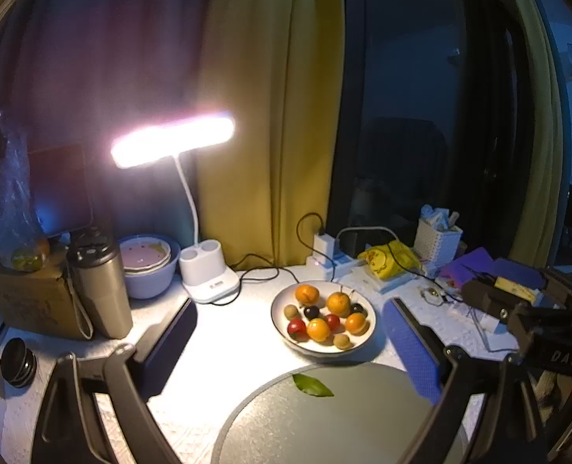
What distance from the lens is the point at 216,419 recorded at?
214mm

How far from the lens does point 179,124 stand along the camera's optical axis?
0.23 metres

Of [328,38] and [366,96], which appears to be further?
[366,96]

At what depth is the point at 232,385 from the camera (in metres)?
0.27

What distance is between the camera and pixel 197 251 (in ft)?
1.45

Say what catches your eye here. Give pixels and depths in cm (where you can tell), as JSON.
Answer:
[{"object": "white bowl", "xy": [363, 342], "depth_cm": 31.4}, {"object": "lit desk lamp", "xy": [172, 140], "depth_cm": 24.6}, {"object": "round grey tray", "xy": [317, 433], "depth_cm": 20.6}, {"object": "cardboard box", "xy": [23, 299]}, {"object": "steel flask", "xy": [99, 283], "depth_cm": 24.6}]

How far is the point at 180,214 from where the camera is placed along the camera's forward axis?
1.339ft

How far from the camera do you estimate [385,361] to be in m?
0.31

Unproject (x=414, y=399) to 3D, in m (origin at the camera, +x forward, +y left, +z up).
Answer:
(0.236, -0.176, -0.229)

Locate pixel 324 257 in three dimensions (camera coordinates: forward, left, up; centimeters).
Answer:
(52.0, -8.3, -5.5)

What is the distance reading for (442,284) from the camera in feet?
1.48

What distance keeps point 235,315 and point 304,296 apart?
0.408ft

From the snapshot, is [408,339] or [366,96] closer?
[408,339]

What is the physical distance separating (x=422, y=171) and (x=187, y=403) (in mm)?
819

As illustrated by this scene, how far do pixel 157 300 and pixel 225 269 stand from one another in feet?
0.52

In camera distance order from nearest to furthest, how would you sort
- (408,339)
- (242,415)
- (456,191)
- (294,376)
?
(408,339), (242,415), (294,376), (456,191)

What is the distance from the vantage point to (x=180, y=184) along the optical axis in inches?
14.92

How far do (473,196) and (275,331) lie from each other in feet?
3.39
